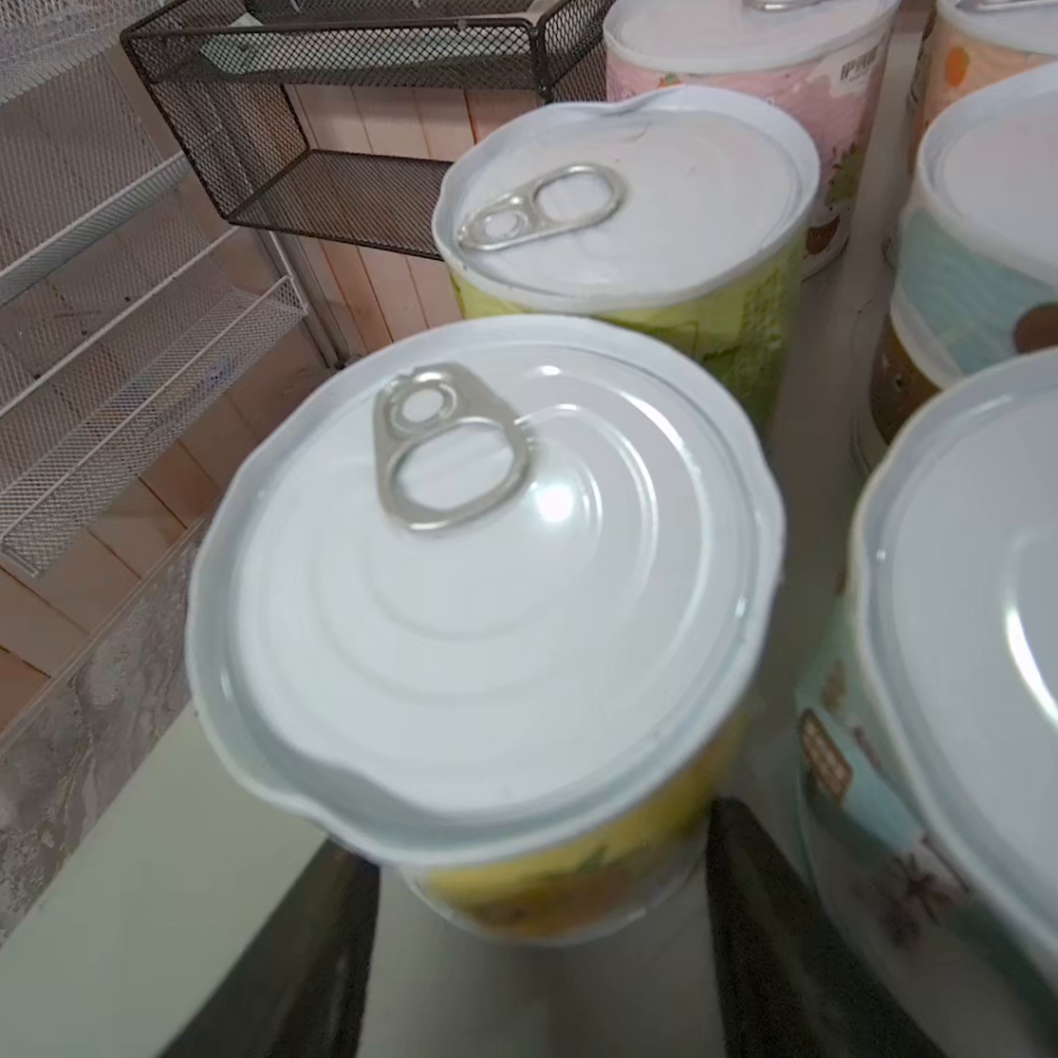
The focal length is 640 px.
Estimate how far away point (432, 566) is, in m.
0.077
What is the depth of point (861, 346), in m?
0.171
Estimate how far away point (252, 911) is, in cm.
11.5
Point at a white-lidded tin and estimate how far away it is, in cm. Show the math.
Pixel: (484, 581)
Edge pixels: (393, 865), (578, 319)
Apparent size = √((578 − 393)² + (865 − 319)²) = 576 px
Real size ≈ 7.0 cm
Distance = focal length × real size / apparent size = 640 × 7.0 / 576 = 7.8 cm
